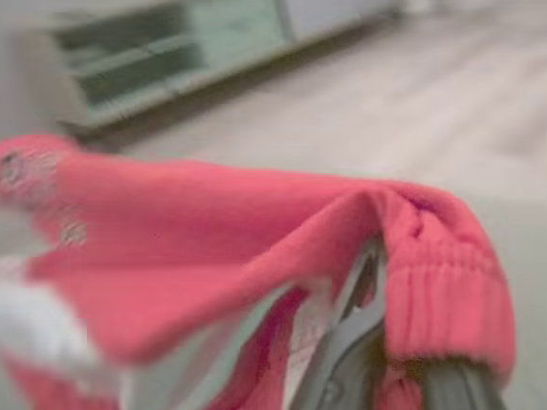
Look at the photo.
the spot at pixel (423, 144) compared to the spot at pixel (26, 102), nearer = spot at pixel (423, 144)
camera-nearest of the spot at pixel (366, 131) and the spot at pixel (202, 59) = spot at pixel (366, 131)
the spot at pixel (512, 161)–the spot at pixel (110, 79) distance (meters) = 1.56
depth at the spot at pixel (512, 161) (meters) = 1.12
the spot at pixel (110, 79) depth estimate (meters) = 2.03
